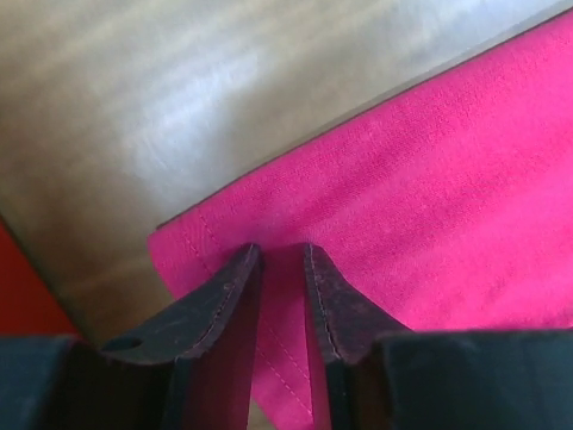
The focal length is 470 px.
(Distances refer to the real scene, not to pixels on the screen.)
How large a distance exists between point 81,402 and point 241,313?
63mm

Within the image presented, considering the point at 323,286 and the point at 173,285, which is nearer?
the point at 323,286

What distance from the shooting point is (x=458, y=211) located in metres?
0.144

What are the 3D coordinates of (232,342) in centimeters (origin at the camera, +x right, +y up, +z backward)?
(-1.0, -2.4, -8.7)

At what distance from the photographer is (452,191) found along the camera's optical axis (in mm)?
141

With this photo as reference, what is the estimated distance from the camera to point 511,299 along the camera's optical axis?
0.155m

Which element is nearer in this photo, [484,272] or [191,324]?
[191,324]

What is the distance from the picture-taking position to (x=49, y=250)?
0.154 meters

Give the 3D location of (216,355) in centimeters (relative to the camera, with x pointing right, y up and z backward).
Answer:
(-1.1, -2.2, -7.2)

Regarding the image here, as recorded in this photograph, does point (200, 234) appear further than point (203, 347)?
Yes

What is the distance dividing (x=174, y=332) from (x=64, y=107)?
0.093 m

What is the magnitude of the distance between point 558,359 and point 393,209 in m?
0.114

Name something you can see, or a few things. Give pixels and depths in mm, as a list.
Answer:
- pink cloth [486, 136]: 136 mm

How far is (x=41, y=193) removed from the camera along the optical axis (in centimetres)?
14.8

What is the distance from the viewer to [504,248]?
0.149 m

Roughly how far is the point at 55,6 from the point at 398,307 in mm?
138

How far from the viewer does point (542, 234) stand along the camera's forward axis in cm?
14.7

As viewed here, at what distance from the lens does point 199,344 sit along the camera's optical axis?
7.2 centimetres
